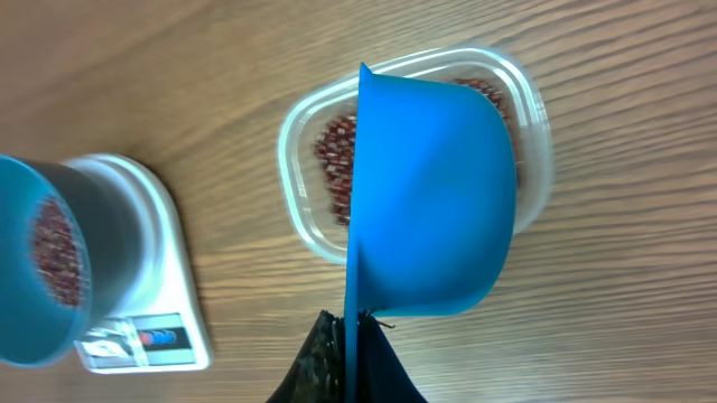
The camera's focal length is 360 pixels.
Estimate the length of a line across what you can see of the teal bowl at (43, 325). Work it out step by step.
Real size: about 14.0 cm
Edges: (69, 168), (69, 350)
Size in the image = 350 - 168 = 182 px
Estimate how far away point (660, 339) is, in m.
0.252
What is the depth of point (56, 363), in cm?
42.4
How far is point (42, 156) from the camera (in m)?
0.398
